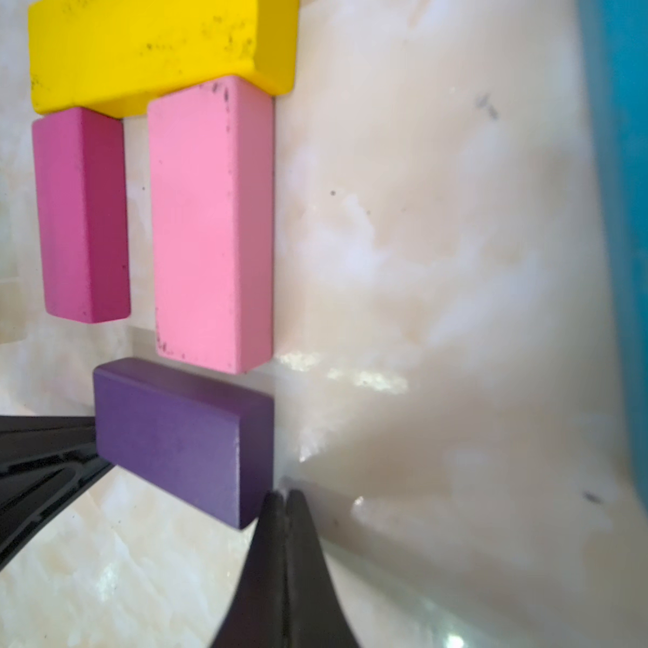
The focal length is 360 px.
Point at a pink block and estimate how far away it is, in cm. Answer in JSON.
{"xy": [77, 138], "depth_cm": 10.7}
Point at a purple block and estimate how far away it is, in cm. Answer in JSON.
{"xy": [185, 428], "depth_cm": 9.3}
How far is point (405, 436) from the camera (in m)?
0.08
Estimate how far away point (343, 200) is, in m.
0.08
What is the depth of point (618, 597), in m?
0.06
